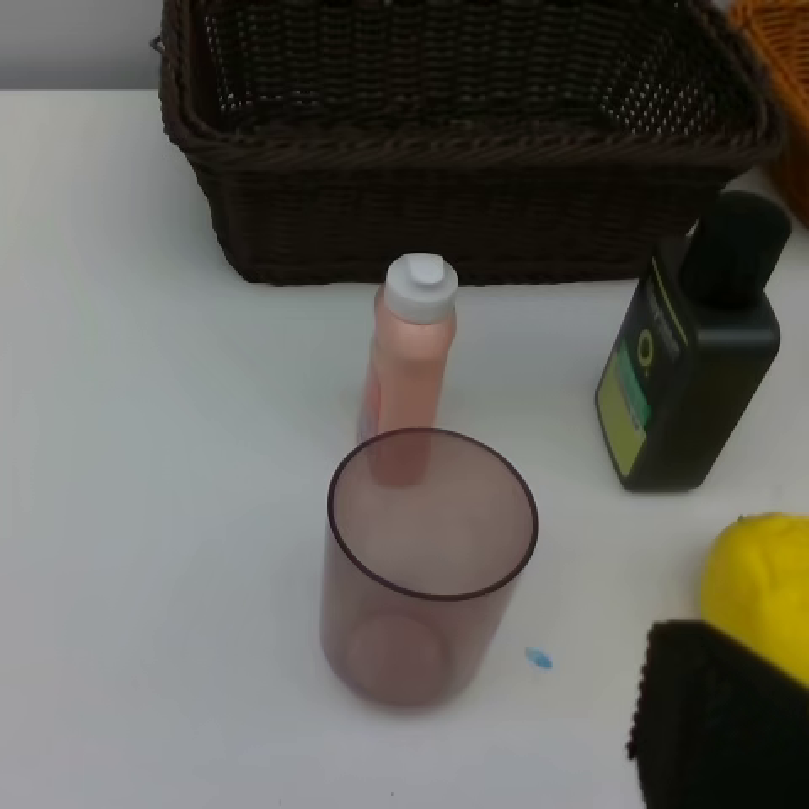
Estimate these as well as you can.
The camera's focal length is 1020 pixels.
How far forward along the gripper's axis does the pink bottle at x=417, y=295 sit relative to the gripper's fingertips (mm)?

270 mm

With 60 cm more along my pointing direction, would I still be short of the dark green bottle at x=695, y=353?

no

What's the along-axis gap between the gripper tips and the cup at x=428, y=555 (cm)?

21.7 cm

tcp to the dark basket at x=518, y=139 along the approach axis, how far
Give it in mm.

389 mm

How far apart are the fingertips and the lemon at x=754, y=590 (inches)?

12.2 in

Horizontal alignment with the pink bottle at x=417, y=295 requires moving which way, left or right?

right

